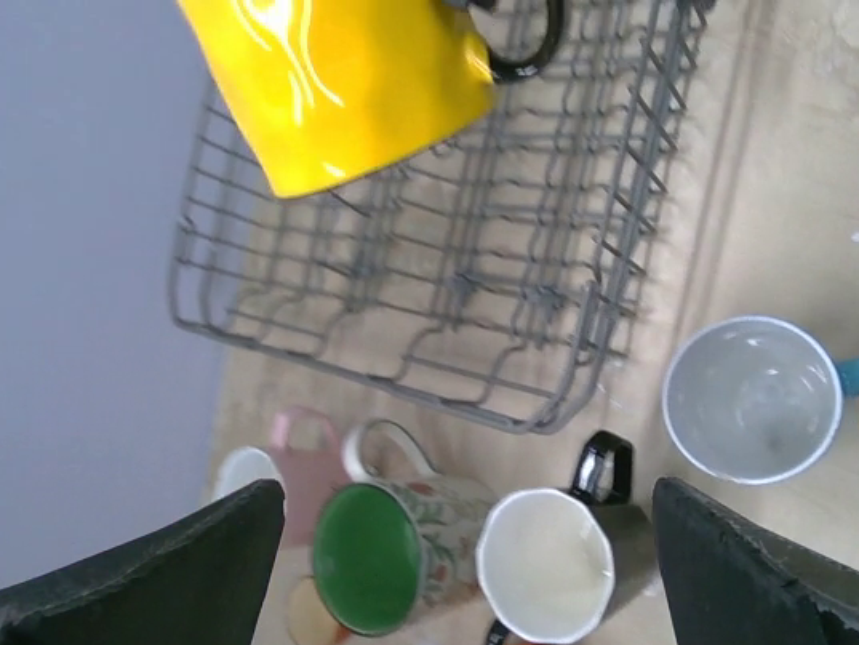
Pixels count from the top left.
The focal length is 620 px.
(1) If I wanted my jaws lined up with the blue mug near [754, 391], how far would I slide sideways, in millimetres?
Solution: I'd say 169 millimetres right.
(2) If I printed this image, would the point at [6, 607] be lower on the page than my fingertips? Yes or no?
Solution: Yes.
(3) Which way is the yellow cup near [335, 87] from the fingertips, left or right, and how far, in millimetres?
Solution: Maybe 38 millimetres left.
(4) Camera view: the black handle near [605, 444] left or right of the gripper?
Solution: Right, judging by the image.
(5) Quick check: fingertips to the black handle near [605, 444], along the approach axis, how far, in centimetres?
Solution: Around 12.9 centimetres to go.
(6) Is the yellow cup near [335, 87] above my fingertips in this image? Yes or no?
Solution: Yes.
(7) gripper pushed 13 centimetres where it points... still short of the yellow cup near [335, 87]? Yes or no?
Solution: No
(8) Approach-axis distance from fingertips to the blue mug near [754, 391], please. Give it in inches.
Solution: Close to 7.1 inches.
